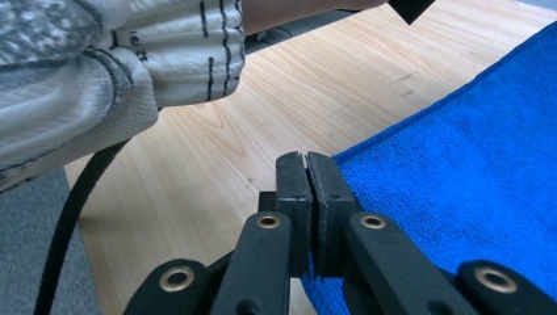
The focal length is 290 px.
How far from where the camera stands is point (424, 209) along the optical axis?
0.188 meters

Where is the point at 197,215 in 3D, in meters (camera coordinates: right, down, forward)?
(-0.056, 0.041, 0.201)

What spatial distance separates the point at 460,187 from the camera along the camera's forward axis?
0.198 metres

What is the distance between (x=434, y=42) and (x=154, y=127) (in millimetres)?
335

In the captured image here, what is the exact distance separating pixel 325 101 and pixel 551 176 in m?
0.181

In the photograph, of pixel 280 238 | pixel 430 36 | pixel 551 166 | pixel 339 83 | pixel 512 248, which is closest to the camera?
pixel 280 238

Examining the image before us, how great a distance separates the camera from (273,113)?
271 millimetres

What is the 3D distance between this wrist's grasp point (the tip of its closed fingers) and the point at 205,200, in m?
0.117

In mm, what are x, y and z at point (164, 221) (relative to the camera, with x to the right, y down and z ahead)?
(-79, 45, 199)

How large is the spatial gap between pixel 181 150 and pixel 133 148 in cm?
4.5

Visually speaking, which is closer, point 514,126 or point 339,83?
point 514,126

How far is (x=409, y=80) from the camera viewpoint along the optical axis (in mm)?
295

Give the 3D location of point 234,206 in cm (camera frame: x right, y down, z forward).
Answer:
(-3.1, 3.5, 20.4)

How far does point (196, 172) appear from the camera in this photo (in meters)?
0.227

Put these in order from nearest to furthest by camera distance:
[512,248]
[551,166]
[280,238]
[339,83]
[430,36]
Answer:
[280,238] → [512,248] → [551,166] → [339,83] → [430,36]

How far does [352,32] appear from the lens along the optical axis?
0.374 metres

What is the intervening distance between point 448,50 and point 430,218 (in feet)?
0.796

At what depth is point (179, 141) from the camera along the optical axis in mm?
253

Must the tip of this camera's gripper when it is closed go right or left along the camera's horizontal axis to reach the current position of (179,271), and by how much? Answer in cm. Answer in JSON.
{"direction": "left", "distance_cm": 2.9}

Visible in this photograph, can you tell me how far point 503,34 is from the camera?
350 millimetres

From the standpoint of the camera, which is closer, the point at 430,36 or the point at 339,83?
the point at 339,83

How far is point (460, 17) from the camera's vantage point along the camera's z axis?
0.389 m

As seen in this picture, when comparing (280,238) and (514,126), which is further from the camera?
(514,126)

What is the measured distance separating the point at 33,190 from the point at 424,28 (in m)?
1.306

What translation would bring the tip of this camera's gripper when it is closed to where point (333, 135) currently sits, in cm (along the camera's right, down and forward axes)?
(3.9, -2.5, 13.4)

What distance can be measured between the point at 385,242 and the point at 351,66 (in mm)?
291

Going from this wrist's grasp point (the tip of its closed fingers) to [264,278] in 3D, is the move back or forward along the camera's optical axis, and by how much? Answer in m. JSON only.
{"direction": "back", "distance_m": 0.060}
